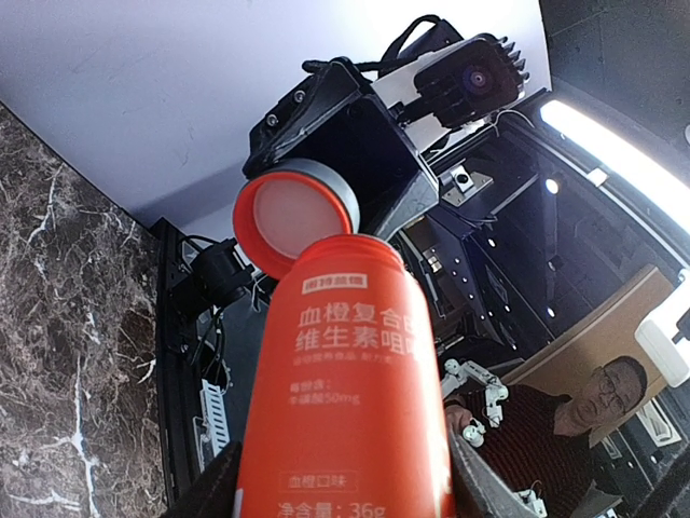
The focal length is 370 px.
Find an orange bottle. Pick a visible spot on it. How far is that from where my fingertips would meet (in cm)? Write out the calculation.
Where the fingertips would meet: at (344, 457), depth ≈ 9.2 cm
Orange bottle: at (346, 436), depth ≈ 6.7 cm
Forward = object depth − fingertip depth = 6.7 − 9.2 = -2.5 cm
Right of the fingertips ≈ 0.0 cm
Down from the fingertips ≈ -2.0 cm
Straight-line distance = √(forward² + right² + down²) = √((-2.5)² + 0.0² + (-2.0)²) = 3.2 cm
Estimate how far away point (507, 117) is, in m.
0.73
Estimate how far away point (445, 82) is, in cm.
16.1
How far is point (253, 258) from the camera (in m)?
0.16
